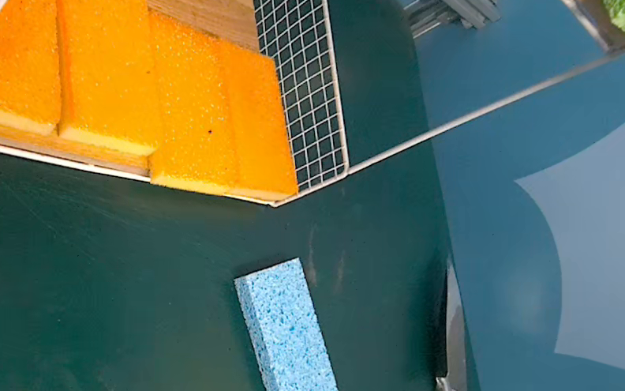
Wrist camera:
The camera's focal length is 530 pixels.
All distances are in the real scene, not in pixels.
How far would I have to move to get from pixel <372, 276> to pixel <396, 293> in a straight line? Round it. 2 in.
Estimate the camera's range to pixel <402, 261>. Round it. 25 in.
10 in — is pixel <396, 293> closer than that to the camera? No.
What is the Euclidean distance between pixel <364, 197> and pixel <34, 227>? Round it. 15 in.
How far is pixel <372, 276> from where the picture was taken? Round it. 23 in.
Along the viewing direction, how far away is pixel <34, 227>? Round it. 11 in.
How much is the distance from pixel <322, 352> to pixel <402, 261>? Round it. 9 in.
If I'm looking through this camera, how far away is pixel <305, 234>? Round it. 20 in.
